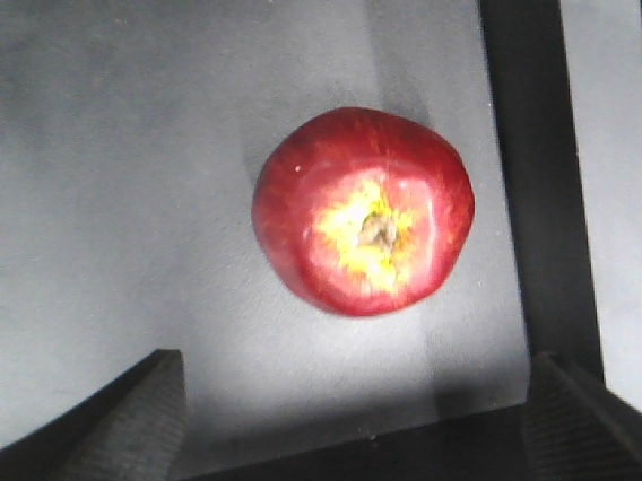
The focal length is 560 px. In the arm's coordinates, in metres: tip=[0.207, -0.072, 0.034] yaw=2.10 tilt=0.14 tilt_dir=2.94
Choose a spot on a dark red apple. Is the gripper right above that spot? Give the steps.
Dark red apple: pixel (363, 211)
Where the gripper would land: (344, 302)
Gap right in the picture: about 0.006 m
Gap up in the picture: about 0.028 m
Picture right, in the arm's axes = (cos(yaw), sin(yaw)) = (cos(2.10), sin(2.10)) = (-0.505, 0.863)
Picture up, in the arm's axes = (-sin(yaw), cos(yaw)) = (-0.863, -0.505)
Move = gap right * picture right + gap up * picture up = 0.006 * (-0.505, 0.863) + 0.028 * (-0.863, -0.505) = (-0.027, -0.009) m
New position = tip + move = (0.207, -0.072) + (-0.027, -0.009) = (0.180, -0.081) m
Length of the move = sqrt((-0.027)^2 + (-0.009)^2) = 0.028 m
Lined up (within 0.02 m)? 0.028 >= 0.02, so no
